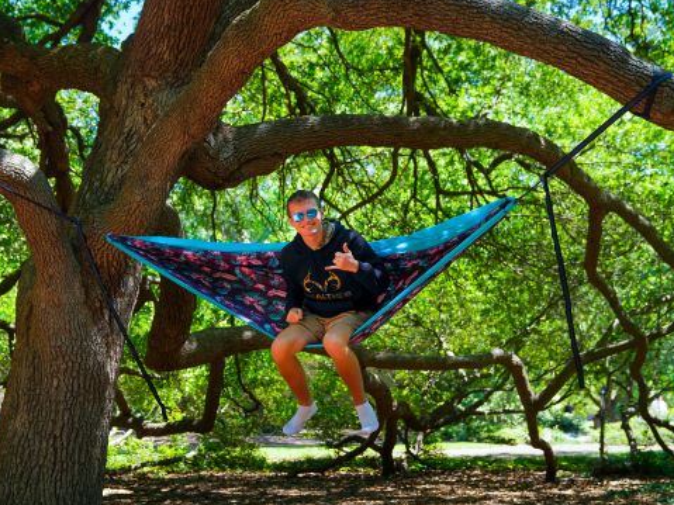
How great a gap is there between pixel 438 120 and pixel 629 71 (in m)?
1.92

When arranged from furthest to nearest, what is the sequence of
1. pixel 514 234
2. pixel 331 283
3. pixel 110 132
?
pixel 514 234
pixel 110 132
pixel 331 283

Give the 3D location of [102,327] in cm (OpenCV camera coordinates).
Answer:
(-119, 38, 426)

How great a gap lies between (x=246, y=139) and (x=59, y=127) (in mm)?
1938

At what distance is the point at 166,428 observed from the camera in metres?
8.31

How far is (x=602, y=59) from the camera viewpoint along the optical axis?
3.25 m

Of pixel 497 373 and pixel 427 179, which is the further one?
pixel 497 373

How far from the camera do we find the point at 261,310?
4.33m

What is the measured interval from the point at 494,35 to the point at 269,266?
1673 mm

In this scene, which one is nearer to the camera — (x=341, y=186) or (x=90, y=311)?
(x=90, y=311)

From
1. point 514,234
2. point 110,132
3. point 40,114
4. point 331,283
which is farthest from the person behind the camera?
point 514,234

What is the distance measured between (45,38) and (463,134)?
311 centimetres

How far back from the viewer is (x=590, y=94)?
11367 mm

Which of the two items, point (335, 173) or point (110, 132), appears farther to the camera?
point (335, 173)

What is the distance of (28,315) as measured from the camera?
13.9 ft

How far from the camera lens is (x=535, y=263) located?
26.8ft

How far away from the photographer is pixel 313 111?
25.2 feet

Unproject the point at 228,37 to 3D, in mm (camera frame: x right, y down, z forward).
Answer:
(-507, -1007, 3944)

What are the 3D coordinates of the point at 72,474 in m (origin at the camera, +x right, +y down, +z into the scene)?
(-1.27, 1.07, 4.03)

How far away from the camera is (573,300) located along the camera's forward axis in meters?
10.9

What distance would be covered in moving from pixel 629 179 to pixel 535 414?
11.2 ft

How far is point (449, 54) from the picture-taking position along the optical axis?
828 centimetres

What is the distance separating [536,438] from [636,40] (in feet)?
12.4
